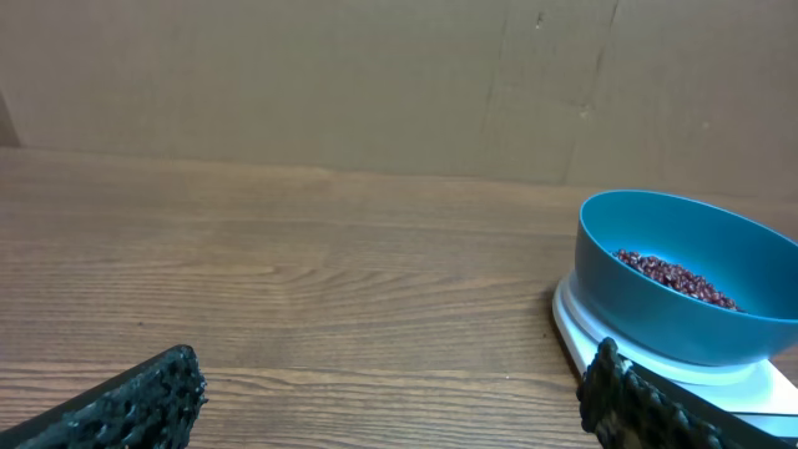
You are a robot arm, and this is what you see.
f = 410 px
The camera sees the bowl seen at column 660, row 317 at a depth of 258 millimeters.
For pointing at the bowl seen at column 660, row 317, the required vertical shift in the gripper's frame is down.
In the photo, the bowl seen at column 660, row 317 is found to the right of the gripper.
